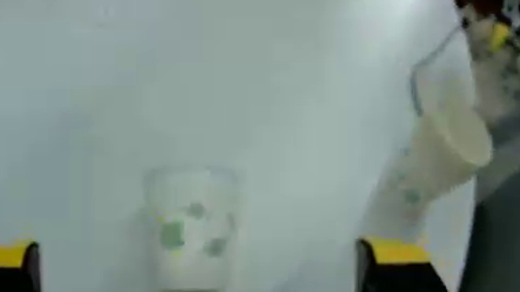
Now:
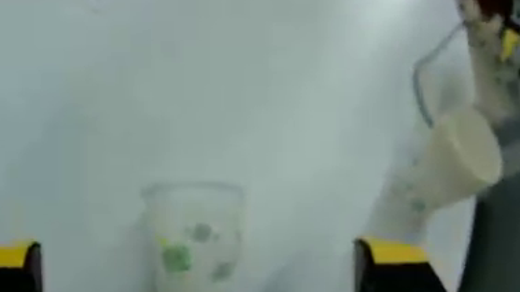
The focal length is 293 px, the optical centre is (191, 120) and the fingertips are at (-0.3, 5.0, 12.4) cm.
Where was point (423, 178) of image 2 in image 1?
[414, 168]
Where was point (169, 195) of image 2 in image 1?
[166, 179]
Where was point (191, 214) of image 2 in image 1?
[186, 197]
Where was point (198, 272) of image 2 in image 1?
[192, 252]
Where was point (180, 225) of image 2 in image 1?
[176, 208]
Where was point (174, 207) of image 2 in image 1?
[171, 191]
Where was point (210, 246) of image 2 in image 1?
[203, 226]
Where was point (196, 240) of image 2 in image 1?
[191, 222]
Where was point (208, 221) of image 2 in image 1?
[201, 202]
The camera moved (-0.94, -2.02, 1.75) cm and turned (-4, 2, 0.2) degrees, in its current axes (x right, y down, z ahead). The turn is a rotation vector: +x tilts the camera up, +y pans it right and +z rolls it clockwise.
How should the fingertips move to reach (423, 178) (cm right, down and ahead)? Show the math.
Match in image 1: (414, 168)
Lens distortion: too large to triangulate
Depth by eye ~ 18.4 cm
Right of the camera ~ 19.4 cm
Down from the camera ~ 4.9 cm
Offset = (right, down, depth) - fingertips = (19.4, 4.9, 18.4) - (-0.3, 5.0, 12.4) = (19.7, -0.1, 6.0) cm
Between the fingers? no
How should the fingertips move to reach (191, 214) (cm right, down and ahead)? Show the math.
Match in image 1: (186, 197)
Lens distortion: small
Corrected for the turn = (186, 197) rotated by (4, -2, -0.2) degrees = (176, 176)
Parallax in y = 176 - 214 = -38 px
Pixels from centre = 176 - 120 = 56 px
Depth = (focal length * move down - pixels from centre * move ahead) / parallax = (293 * (-2.02) - 56 * 1.75) / (-38) = (-591.86 - 98) / (-38) = -689.86 / (-38) = 18.2 cm
Right of the camera ~ 0.0 cm
Down from the camera ~ 6.1 cm
Offset = (right, down, depth) - fingertips = (0.0, 6.1, 18.2) - (-0.3, 5.0, 12.4) = (0.3, 1.1, 5.8) cm
Between the fingers? no
